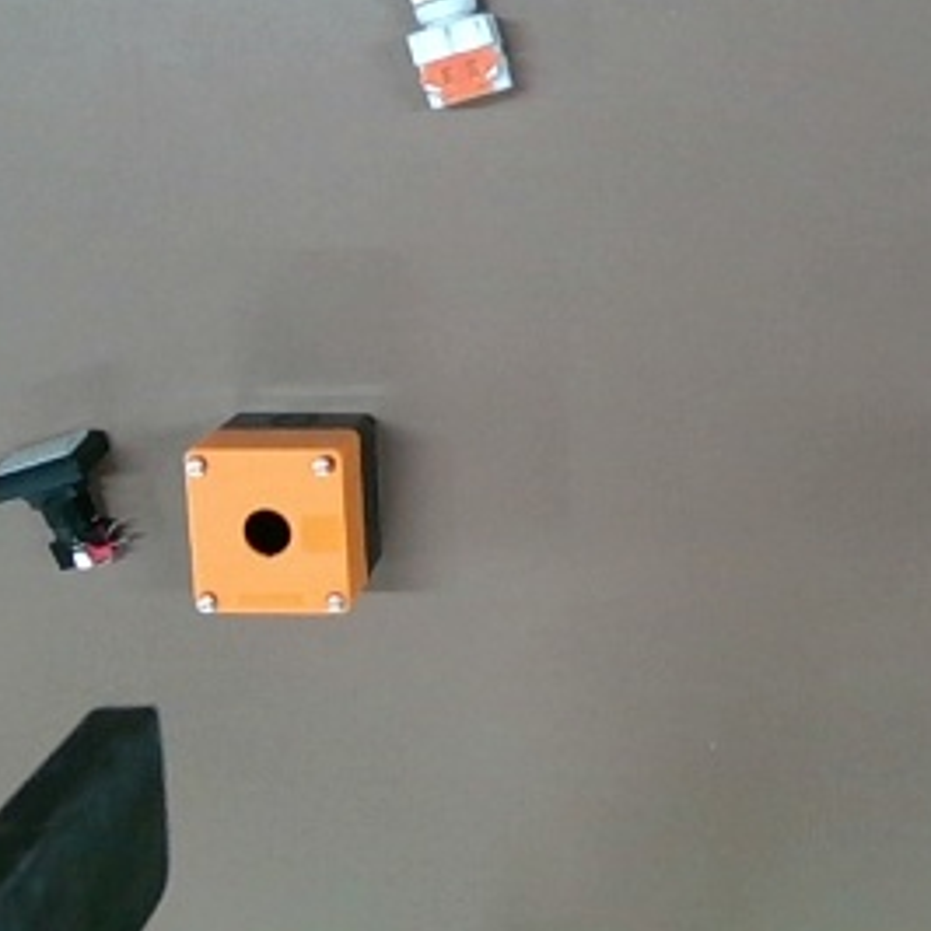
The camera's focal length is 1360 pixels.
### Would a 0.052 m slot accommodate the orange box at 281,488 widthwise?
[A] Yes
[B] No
B

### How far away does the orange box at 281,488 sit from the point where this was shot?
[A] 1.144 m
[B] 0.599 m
B

